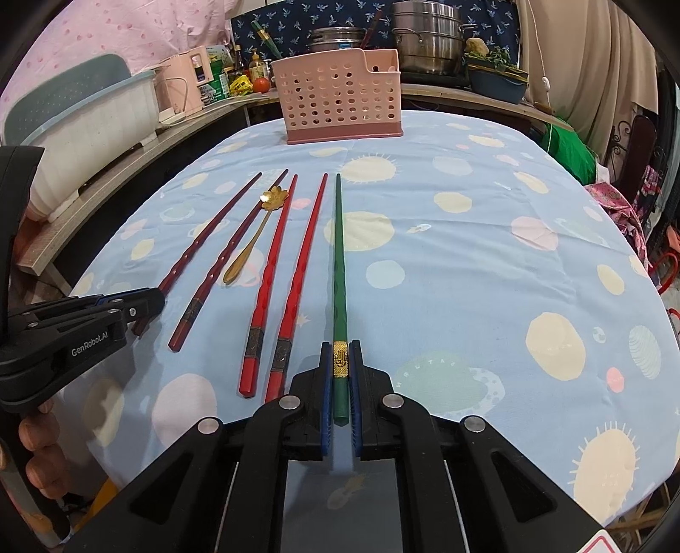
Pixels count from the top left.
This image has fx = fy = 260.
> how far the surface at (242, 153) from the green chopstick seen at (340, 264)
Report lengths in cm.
roughly 33.0 cm
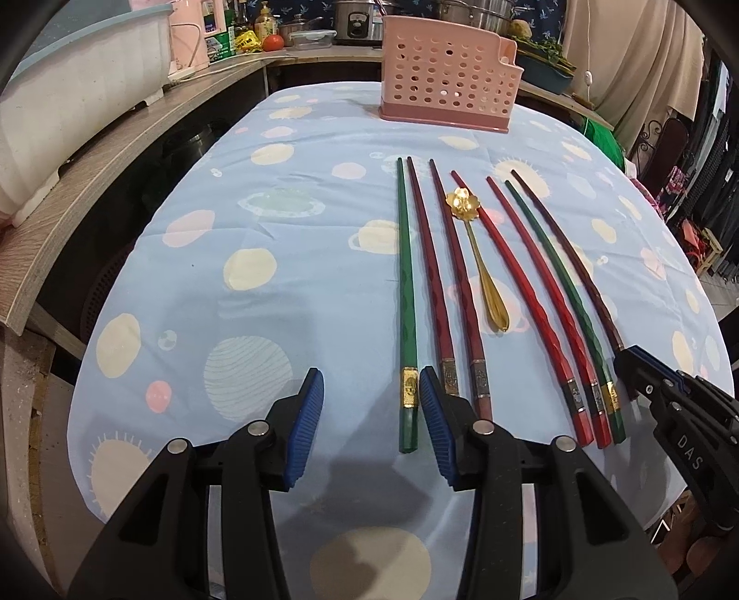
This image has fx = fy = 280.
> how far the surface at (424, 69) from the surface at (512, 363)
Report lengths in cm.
roughly 33.0 cm
